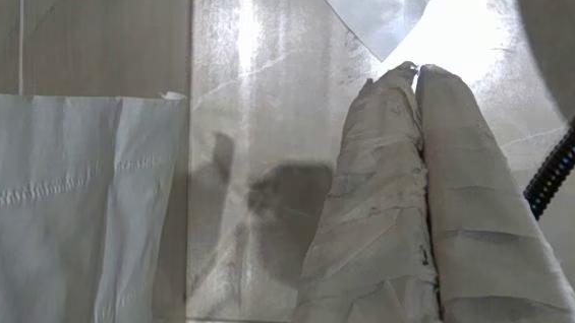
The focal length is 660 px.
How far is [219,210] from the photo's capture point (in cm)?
61.3

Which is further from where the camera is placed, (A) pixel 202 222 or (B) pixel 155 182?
(A) pixel 202 222

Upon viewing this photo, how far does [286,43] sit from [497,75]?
19.5 centimetres

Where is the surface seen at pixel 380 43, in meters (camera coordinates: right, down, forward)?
(0.084, -0.108, 0.591)

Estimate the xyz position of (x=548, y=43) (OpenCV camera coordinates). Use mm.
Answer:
(237, -108, 576)

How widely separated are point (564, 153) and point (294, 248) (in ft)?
0.852

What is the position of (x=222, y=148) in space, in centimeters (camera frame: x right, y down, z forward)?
(-5.9, -1.2, 61.2)

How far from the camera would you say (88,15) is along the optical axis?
0.410 m

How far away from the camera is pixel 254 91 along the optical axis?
0.608 metres

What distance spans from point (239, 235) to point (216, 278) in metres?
0.045

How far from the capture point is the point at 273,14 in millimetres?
603

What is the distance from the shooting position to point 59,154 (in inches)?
7.37

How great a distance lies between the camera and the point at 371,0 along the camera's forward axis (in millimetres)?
589

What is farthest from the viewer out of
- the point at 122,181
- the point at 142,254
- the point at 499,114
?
the point at 499,114

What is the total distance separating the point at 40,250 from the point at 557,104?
0.507 metres

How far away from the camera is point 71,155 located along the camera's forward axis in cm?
19.4

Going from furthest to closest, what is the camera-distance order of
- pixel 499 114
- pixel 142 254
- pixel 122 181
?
pixel 499 114 > pixel 142 254 > pixel 122 181

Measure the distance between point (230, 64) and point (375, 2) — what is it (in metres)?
0.144

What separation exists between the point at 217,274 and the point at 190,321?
0.052m

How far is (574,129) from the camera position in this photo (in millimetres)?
576

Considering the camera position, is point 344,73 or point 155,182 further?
point 344,73

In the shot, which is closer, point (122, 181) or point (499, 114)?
point (122, 181)

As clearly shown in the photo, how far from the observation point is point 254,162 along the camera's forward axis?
0.609 metres
